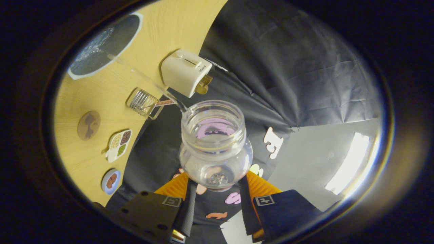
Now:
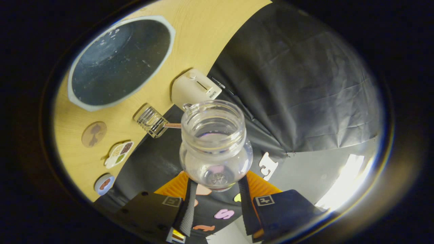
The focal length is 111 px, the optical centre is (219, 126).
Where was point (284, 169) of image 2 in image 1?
[290, 145]
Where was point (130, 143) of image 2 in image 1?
[128, 131]
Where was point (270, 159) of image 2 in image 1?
[274, 134]
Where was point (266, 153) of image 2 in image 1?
[270, 128]
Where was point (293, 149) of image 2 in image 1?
[297, 123]
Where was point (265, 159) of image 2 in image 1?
[269, 135]
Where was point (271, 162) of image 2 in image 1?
[276, 138]
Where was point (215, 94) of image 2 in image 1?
[206, 68]
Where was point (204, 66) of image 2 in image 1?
[191, 45]
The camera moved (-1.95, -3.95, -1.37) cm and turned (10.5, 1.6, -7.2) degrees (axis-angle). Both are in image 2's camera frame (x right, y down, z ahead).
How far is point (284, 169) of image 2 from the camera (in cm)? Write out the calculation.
In image 1: (290, 145)
Lens distortion: too large to triangulate
Depth by eye ~ 106.4 cm
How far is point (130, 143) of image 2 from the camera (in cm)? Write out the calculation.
In image 1: (128, 131)
Lens distortion: too large to triangulate
Depth by eye ~ 32.5 cm
